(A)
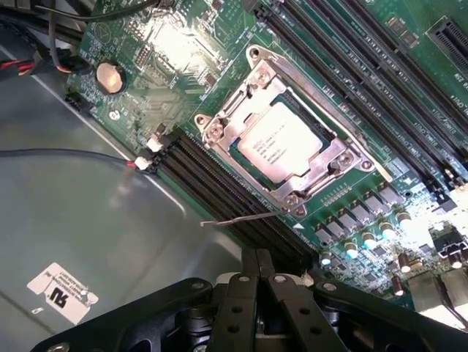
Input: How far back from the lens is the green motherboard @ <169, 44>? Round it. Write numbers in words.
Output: Eighteen centimetres
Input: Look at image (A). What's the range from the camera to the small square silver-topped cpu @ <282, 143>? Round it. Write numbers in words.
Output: Eighteen centimetres
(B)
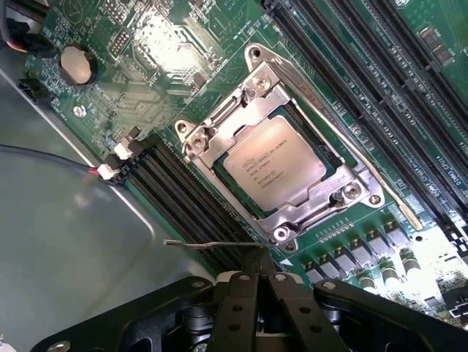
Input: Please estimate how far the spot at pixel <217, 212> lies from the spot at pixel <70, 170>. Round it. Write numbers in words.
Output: Nine centimetres
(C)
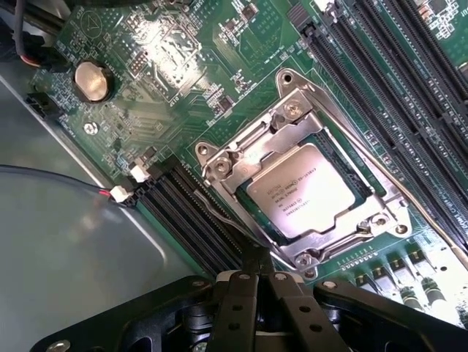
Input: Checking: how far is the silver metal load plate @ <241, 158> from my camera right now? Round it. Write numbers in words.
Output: Fifteen centimetres
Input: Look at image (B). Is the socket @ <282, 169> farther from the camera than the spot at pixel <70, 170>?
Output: No
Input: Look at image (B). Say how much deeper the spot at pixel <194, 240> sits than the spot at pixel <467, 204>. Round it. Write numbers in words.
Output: Six centimetres
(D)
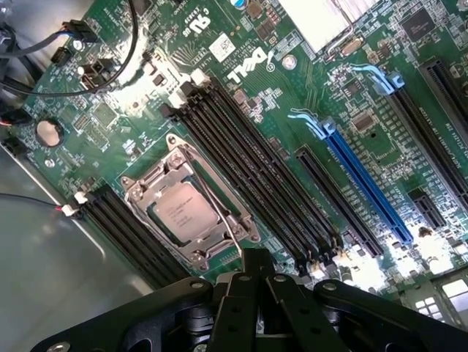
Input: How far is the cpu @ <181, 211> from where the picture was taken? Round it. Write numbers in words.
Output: Twenty-two centimetres
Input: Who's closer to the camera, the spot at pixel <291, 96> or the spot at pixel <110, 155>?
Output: The spot at pixel <291, 96>
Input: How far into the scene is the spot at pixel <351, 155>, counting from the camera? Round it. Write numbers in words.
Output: Seventeen centimetres
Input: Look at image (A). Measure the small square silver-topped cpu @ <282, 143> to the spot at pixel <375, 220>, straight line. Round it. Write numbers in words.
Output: Eight centimetres
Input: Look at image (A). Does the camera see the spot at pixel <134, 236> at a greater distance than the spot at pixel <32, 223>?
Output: Yes
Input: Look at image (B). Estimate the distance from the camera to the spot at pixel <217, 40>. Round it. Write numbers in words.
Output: Fourteen centimetres
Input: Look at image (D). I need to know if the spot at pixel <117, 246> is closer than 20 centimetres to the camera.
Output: No
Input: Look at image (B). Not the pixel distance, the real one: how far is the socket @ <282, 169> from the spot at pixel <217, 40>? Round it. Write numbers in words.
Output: Seven centimetres
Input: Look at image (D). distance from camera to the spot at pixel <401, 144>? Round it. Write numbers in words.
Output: Seventeen centimetres
